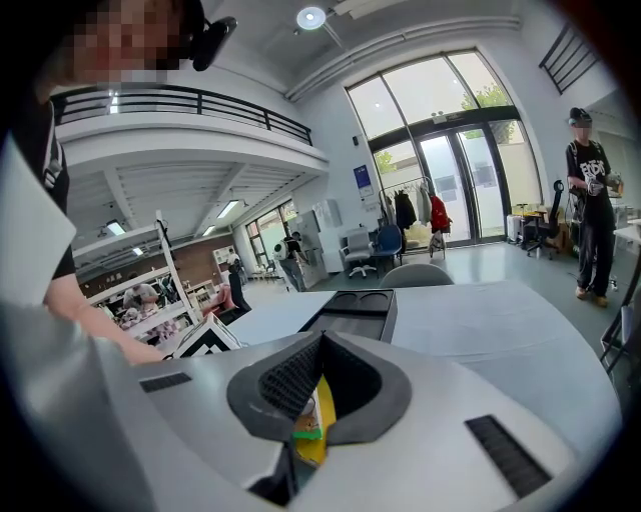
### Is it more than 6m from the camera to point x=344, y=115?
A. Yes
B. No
B.

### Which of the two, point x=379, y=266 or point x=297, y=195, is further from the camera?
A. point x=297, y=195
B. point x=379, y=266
A.

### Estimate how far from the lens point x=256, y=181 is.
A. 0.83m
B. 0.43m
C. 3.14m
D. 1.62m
C.

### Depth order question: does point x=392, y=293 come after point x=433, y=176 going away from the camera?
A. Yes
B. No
B.

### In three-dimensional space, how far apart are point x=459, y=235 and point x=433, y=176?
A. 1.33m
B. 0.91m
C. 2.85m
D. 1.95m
A.

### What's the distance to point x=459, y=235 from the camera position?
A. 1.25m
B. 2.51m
B.

